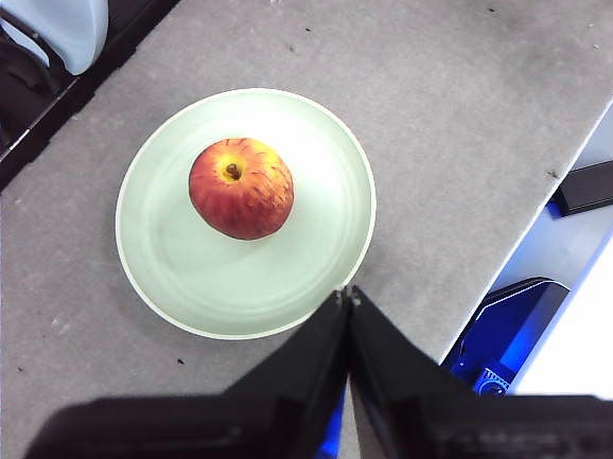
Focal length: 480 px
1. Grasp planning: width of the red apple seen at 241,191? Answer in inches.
2.7 in
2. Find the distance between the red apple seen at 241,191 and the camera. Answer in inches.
11.8 in
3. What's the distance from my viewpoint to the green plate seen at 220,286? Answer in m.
0.372 m
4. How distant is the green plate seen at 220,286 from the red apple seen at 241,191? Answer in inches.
4.2 in
